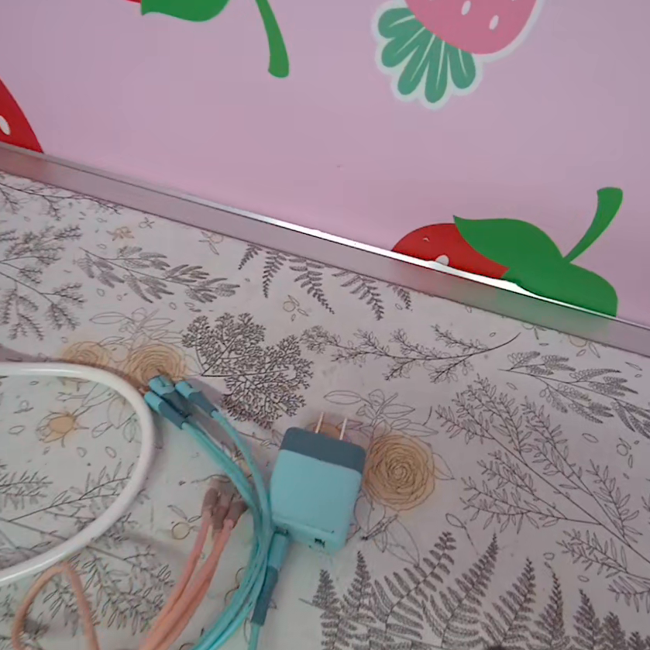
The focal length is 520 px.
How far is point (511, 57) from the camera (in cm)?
25.1
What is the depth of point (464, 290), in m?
0.34
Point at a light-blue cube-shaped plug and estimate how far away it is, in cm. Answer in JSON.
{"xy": [313, 496], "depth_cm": 23.9}
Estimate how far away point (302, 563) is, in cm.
25.0
